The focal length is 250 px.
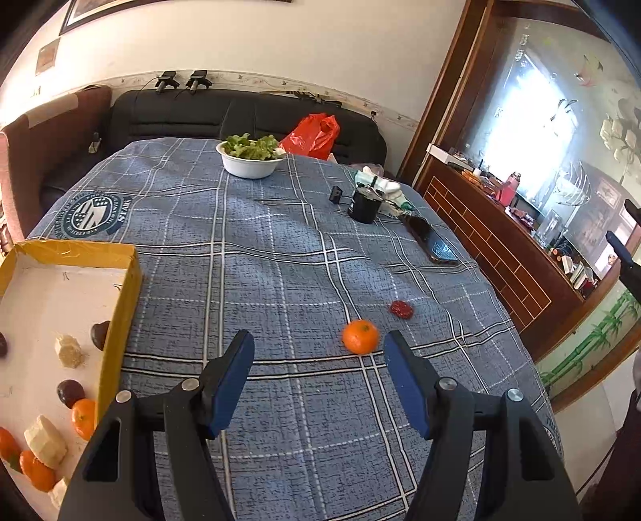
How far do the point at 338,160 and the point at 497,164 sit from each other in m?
1.00

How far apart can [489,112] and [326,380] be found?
1713 millimetres

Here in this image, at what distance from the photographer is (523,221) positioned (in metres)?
0.82

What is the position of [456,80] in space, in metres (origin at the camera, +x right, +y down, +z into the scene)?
(0.910, -1.258, 1.078)

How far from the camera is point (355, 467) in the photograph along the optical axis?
0.516ft

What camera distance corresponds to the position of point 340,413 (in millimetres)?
196

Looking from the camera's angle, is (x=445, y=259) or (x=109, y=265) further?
(x=445, y=259)

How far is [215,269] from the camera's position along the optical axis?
0.28 meters

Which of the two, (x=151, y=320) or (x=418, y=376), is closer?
(x=418, y=376)

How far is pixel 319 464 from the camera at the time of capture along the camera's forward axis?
15.4 centimetres

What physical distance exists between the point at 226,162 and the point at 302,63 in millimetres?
1362

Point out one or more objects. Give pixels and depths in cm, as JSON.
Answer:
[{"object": "checked cloth", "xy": [281, 249], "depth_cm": 33.7}, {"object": "tangerine", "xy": [359, 336], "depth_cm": 23.6}, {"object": "yellow-rimmed box", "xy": [124, 305], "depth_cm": 17.3}]

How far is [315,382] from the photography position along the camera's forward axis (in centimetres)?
21.2

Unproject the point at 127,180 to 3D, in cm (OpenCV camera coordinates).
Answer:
(-37.3, -17.5, 34.9)

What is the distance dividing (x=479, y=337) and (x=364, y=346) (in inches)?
8.76

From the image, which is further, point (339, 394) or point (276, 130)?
point (276, 130)

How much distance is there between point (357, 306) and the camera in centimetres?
30.1

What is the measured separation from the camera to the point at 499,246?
2.744 ft
